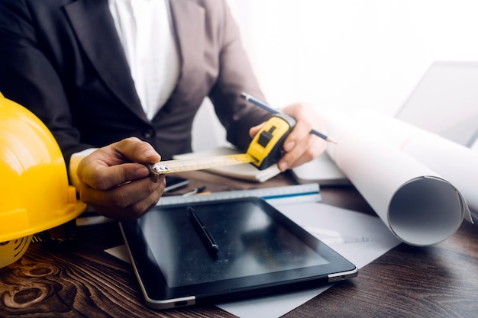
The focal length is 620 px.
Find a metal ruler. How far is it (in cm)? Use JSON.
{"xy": [259, 193], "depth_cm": 82.4}
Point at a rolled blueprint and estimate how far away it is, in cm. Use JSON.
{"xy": [395, 183], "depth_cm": 70.1}
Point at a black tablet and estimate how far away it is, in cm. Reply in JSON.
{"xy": [225, 252], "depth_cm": 65.4}
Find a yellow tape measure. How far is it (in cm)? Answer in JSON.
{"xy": [253, 155], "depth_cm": 82.9}
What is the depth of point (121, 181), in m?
0.673
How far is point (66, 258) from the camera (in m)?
0.666
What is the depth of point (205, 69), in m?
1.110
